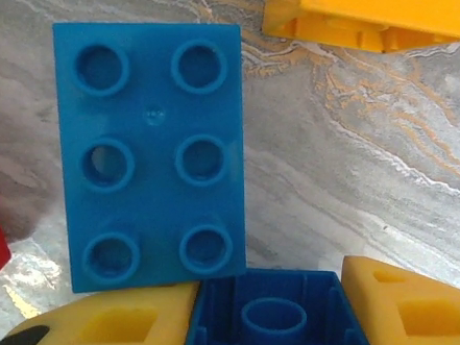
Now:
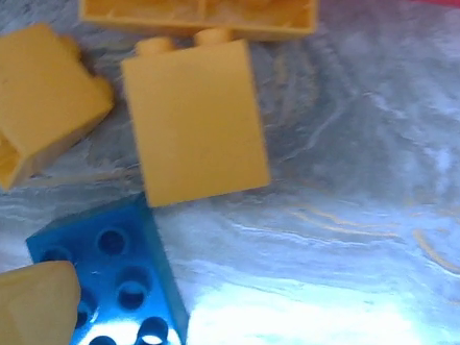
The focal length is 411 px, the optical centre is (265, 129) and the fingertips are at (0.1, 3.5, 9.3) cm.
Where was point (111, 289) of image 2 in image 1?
[173, 149]
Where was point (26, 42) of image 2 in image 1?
out of view
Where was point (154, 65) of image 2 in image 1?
out of view
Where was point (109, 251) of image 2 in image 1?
[188, 80]
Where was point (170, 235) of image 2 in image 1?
[246, 106]
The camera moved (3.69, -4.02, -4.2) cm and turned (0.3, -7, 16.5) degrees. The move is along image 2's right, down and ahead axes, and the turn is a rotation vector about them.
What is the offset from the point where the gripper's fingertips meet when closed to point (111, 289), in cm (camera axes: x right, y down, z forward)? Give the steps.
In image 1: (173, 149)
Lens distortion: small
With the camera's turn undone = (173, 149) rotated by (-0.3, 7, -16.5) degrees = (233, 168)
Disparity in x = 233 - 111 = 122 px
Pixels from centre = 233 - 265 = -32 px
Depth = (focal length * move right - pixels from centre * move ahead) / disparity = (411 * 3.69 - (-32) * (-4.2)) / 122 = (1516.59 - 134.4) / 122 = 1382.19 / 122 = 11.3 cm
Right of the camera = (x - centre x) * depth / focal length = (111 - 265) * 11.3 / 411 = -4.2 cm
Down from the camera = (y - centre y) * depth / focal length = (289 - 129) * 11.3 / 411 = 4.4 cm
Offset = (right, down, depth) - fingertips = (-4.2, 4.4, 11.3) - (0.1, 3.5, 9.3) = (-4.3, 0.9, 2.0) cm
Is that point where the fingertips would close? maybe
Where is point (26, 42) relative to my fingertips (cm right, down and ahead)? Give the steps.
In image 1: out of view, so can't triangulate
Estimated depth ~ 11.0 cm
Right of the camera = (x - centre x) * depth / focal length = (26 - 265) * 11.0 / 411 = -6.4 cm
Down from the camera = (y - centre y) * depth / focal length = (42 - 129) * 11.0 / 411 = -2.3 cm
Offset = (right, down, depth) - fingertips = (-6.4, -2.3, 11.0) - (0.1, 3.5, 9.3) = (-6.5, -5.8, 1.7) cm
Is that point where the fingertips would close? no
